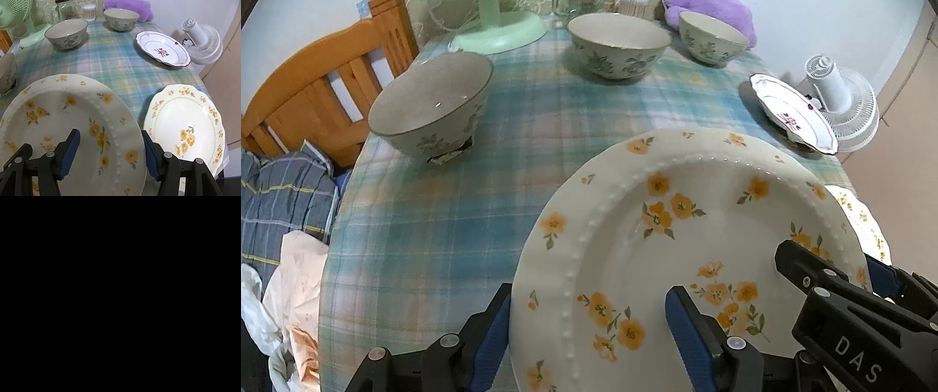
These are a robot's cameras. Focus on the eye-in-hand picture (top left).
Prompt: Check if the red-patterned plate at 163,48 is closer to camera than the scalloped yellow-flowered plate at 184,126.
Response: no

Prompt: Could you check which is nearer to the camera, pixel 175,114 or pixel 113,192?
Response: pixel 113,192

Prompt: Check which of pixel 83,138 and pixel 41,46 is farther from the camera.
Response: pixel 41,46

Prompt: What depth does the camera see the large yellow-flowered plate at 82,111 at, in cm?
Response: about 12.5 centimetres

